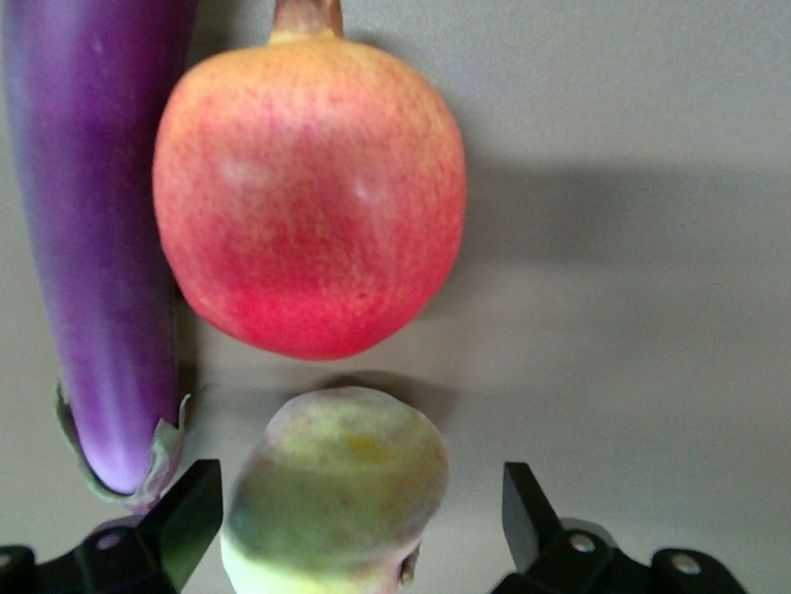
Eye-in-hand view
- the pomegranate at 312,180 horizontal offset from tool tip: left: 6 mm
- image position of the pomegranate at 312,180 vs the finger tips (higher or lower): higher
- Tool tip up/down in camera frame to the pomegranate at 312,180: up
